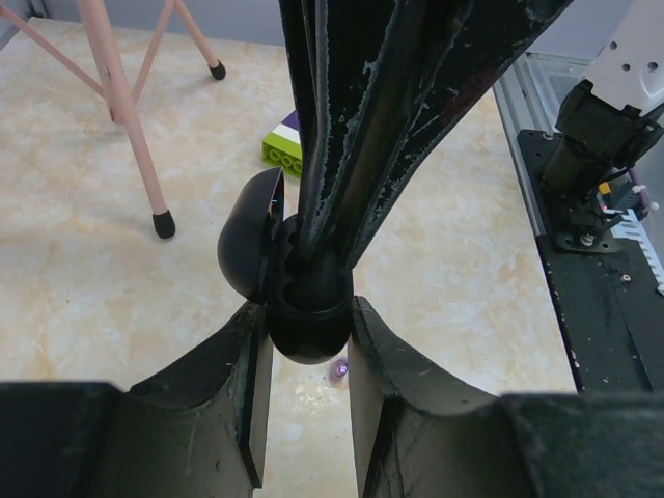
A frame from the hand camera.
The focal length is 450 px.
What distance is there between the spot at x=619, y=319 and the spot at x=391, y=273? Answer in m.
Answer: 0.226 m or so.
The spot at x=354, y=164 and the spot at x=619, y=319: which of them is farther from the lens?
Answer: The spot at x=619, y=319 is the more distant one.
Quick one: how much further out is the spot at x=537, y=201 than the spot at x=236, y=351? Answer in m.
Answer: The spot at x=537, y=201 is 0.442 m farther back.
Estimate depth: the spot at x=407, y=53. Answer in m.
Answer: About 0.074 m from the camera.
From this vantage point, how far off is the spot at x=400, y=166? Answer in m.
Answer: Roughly 0.095 m.
